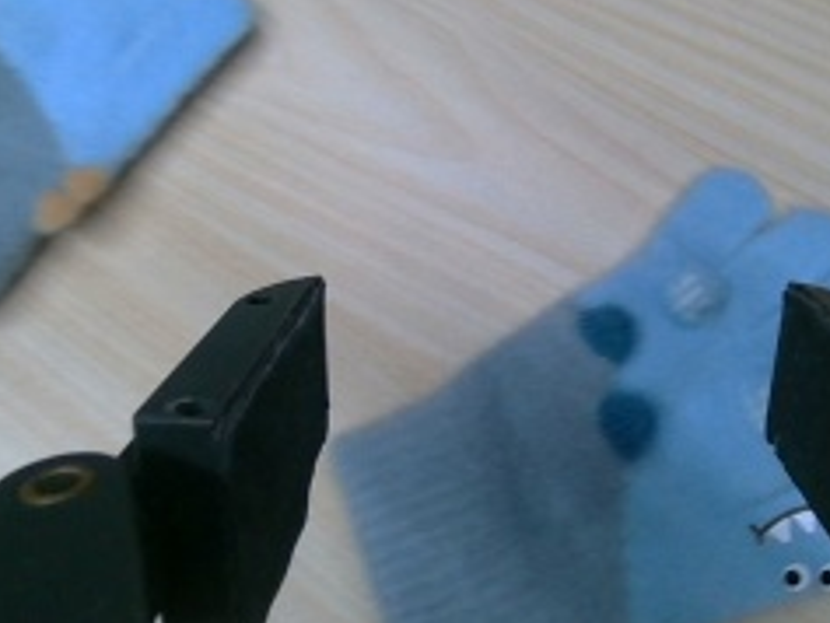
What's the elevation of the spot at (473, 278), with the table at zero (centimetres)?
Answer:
0.0
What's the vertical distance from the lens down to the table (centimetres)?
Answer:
17.0
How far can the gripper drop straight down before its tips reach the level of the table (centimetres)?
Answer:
6.1
